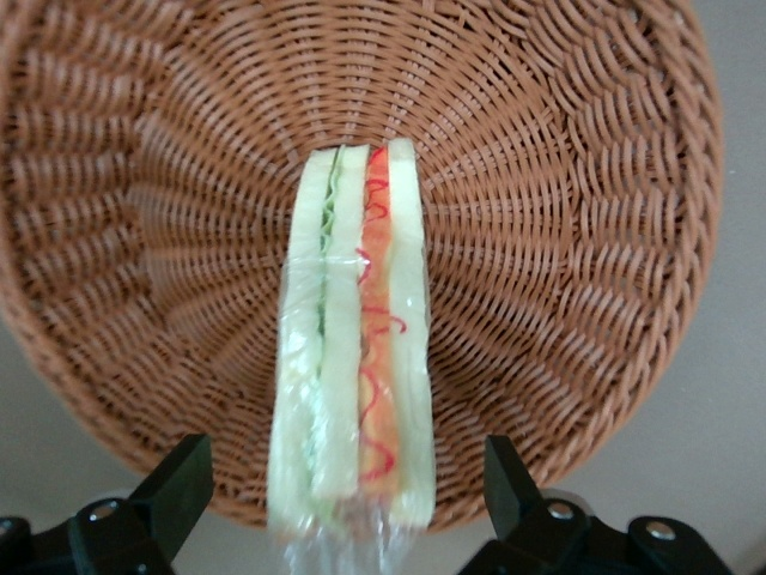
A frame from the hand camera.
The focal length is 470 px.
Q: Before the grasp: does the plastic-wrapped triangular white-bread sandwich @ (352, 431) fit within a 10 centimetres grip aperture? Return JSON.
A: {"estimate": true}
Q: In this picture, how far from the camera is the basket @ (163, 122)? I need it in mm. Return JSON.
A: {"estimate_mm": 215}
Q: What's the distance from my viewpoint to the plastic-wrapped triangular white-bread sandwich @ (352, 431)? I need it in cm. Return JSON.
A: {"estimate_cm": 14.3}
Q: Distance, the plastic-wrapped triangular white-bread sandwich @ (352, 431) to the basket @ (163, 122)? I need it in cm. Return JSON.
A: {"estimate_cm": 17.0}
